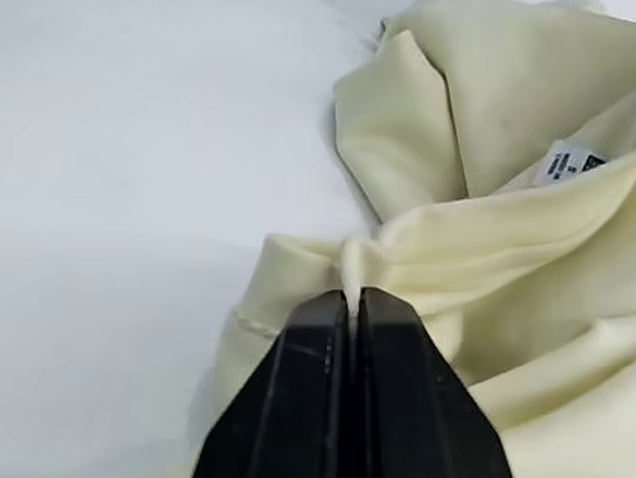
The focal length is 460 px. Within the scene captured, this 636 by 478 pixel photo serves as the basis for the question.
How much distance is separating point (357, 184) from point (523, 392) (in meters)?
0.084

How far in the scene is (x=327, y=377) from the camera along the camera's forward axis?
0.214ft

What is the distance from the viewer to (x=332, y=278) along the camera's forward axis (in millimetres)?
99

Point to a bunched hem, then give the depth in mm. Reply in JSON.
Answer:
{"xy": [359, 254], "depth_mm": 102}

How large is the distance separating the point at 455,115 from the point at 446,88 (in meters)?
0.015

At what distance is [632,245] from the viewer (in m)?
0.110

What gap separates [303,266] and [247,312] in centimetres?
1.7

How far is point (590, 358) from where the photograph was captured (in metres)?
0.098

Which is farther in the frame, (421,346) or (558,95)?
(558,95)

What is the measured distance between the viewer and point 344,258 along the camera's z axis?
0.329 ft

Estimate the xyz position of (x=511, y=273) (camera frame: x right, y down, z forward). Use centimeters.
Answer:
(4.9, 0.9, 11.2)

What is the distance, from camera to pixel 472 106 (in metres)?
0.154

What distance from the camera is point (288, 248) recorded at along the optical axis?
103 mm

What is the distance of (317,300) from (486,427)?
40 millimetres

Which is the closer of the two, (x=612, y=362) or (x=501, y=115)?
(x=612, y=362)

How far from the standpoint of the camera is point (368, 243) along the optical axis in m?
0.105

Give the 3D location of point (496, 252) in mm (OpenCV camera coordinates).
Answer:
(46, 3, 113)

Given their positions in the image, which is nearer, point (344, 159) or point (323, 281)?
point (323, 281)
